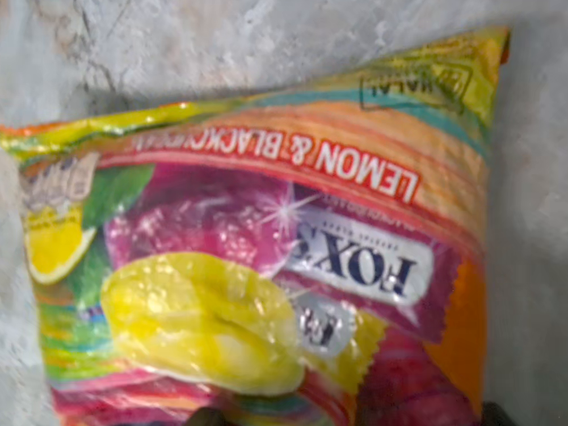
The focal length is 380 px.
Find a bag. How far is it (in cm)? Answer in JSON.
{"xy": [253, 240], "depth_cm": 7.8}
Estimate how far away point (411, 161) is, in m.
0.083
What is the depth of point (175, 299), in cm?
8.2
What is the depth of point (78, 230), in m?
0.093
